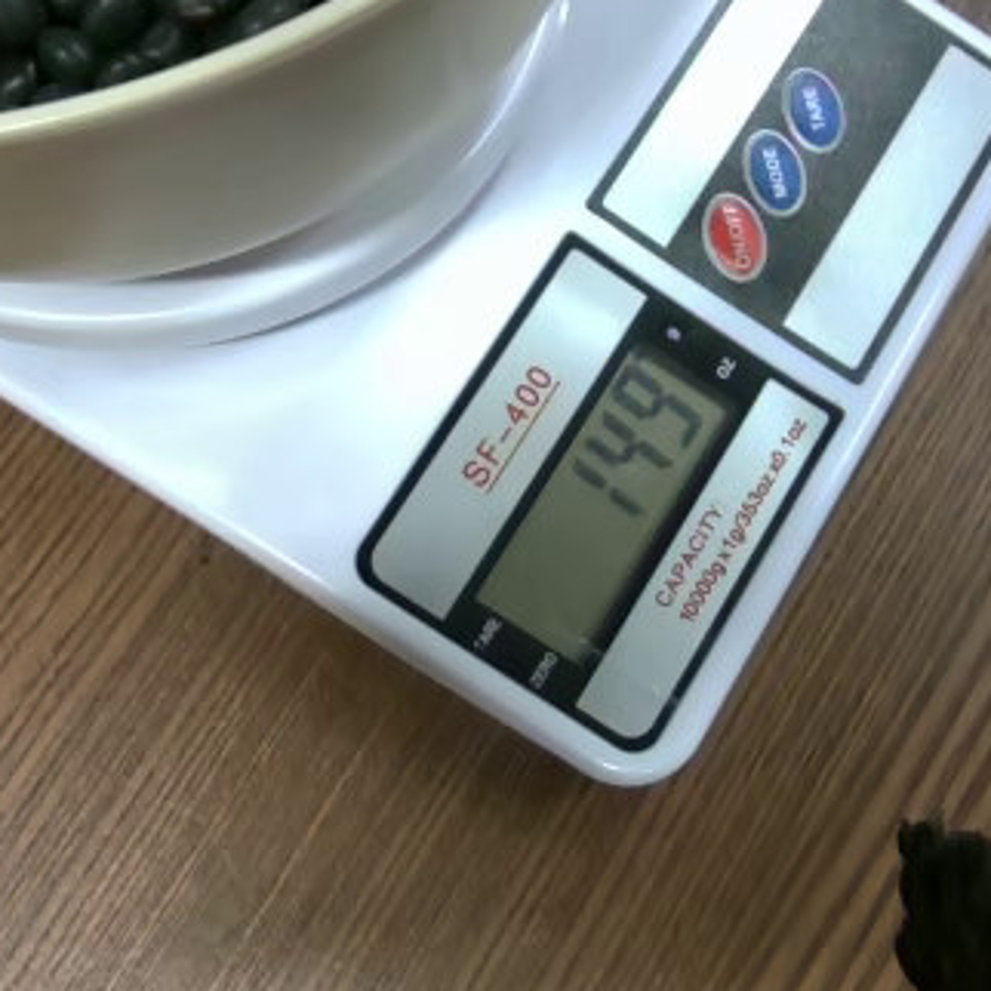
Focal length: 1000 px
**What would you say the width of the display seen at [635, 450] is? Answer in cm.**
1.9 cm wide.

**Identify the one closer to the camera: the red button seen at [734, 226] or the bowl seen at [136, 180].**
I'd say the bowl.

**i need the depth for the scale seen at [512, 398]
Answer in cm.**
Around 16.3 cm.

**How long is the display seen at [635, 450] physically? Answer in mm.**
It's about 50 mm long.

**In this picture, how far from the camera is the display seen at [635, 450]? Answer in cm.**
The display seen at [635, 450] sits about 16.4 cm away.

